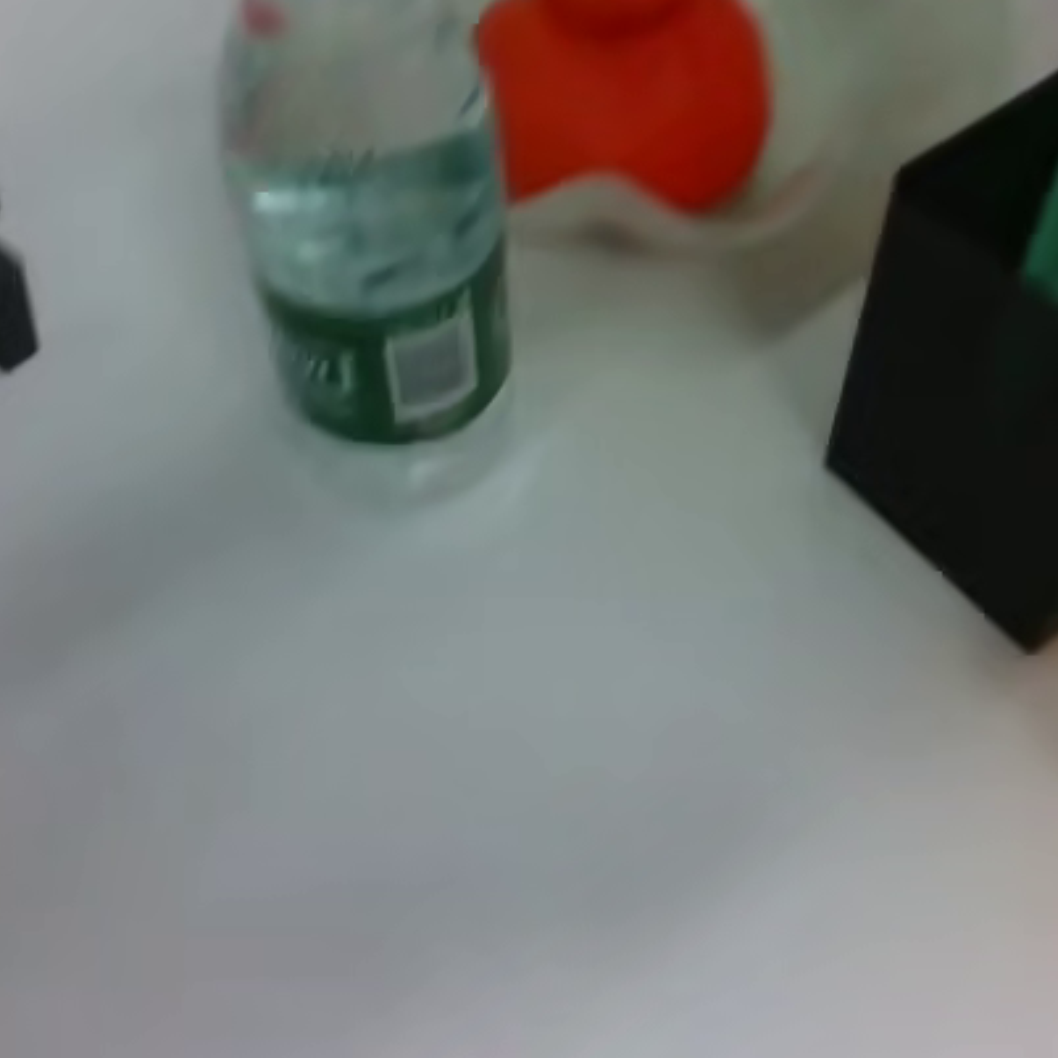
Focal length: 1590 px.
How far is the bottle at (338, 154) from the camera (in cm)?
32.3
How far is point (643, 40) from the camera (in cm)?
42.1
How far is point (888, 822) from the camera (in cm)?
36.0
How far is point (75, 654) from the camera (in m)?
0.39
